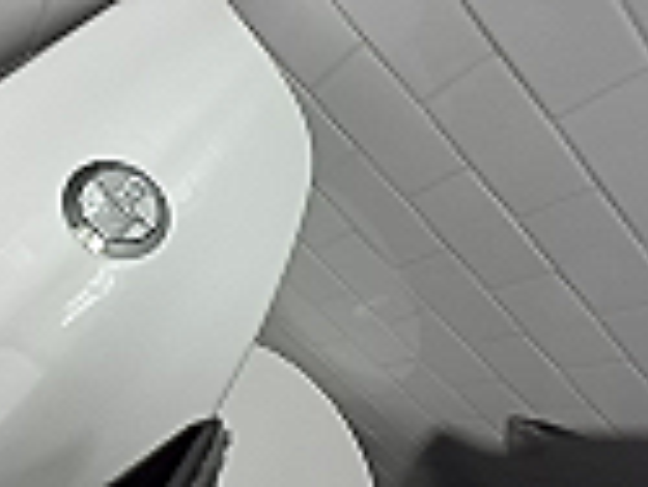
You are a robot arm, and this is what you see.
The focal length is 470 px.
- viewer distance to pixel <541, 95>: 39.7 centimetres.
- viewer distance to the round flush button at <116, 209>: 24.9 centimetres.
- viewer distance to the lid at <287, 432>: 69.8 centimetres.
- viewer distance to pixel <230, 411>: 64.4 centimetres.
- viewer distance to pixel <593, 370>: 58.5 centimetres.
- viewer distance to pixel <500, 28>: 37.8 centimetres.
